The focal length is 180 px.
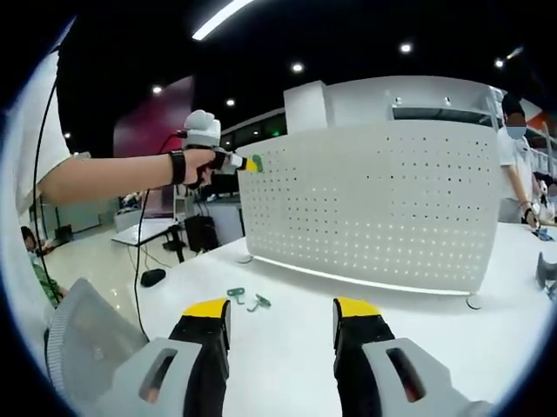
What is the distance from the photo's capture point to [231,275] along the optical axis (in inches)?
19.80

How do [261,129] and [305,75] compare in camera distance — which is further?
[261,129]

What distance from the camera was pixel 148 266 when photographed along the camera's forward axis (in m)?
2.121

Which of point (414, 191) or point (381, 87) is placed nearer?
point (414, 191)

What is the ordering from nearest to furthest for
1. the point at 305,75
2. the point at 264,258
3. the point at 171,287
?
the point at 171,287 < the point at 264,258 < the point at 305,75

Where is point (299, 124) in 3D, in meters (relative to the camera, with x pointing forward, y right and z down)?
(2.668, 0.295, -1.437)

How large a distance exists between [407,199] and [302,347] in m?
0.334

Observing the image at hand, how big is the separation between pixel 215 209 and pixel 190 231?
1.750 ft

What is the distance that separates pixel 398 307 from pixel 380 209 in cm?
21.1

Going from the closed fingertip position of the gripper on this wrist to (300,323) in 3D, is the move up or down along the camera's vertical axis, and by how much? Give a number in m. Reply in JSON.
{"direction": "down", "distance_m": 0.149}

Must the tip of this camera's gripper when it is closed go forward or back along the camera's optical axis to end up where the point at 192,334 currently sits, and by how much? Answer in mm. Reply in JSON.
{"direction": "back", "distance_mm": 66}

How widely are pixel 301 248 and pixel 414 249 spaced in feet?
0.947

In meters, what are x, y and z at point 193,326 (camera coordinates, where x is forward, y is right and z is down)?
(0.069, -0.042, 0.053)

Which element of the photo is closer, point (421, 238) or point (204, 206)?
point (421, 238)

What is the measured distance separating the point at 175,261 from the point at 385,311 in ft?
8.813

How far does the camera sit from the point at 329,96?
2.501 metres

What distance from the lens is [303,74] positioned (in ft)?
8.307

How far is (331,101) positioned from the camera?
99.21 inches

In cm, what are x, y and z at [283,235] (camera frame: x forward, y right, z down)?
(51.6, 0.6, 5.9)

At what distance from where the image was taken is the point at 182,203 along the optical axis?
14.854 feet

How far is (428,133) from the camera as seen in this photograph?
0.241 meters

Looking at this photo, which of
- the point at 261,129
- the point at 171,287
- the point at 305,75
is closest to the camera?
the point at 171,287

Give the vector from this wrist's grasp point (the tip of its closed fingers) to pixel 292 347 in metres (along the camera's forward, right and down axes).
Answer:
(0.118, 0.008, 0.162)

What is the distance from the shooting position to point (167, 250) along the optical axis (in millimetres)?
2751

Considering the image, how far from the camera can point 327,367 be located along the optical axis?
19.4 centimetres

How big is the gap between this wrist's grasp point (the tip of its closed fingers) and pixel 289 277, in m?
0.367

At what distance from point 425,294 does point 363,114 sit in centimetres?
278.2
